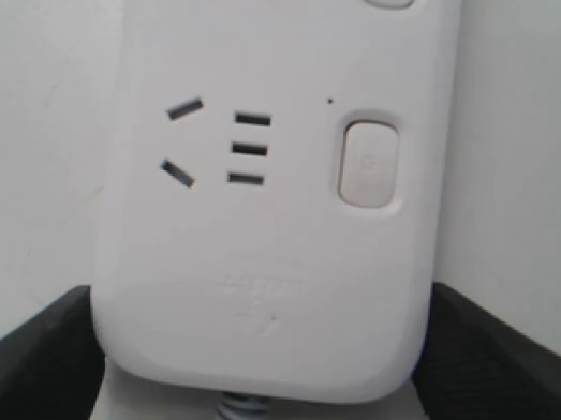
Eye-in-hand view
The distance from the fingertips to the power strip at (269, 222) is 31 millimeters.
